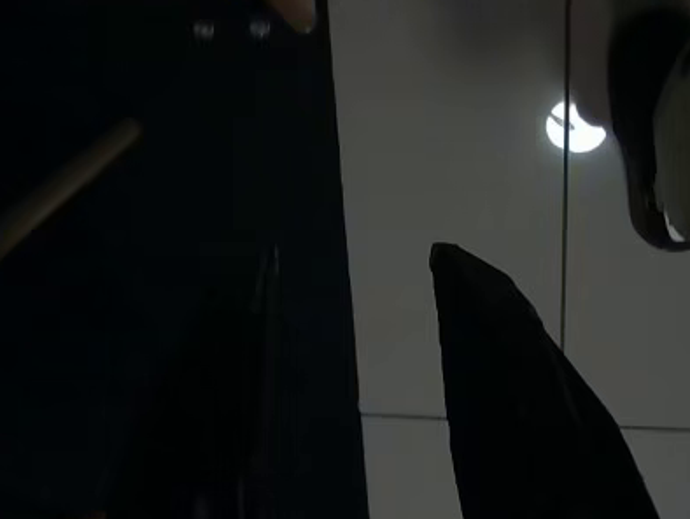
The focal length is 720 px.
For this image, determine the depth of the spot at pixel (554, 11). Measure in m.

0.563

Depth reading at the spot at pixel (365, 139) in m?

0.619

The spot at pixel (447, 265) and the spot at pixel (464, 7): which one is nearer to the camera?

spot at pixel (447, 265)

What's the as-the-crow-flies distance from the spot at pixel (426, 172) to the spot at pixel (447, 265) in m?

0.535

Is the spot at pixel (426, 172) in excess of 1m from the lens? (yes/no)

no

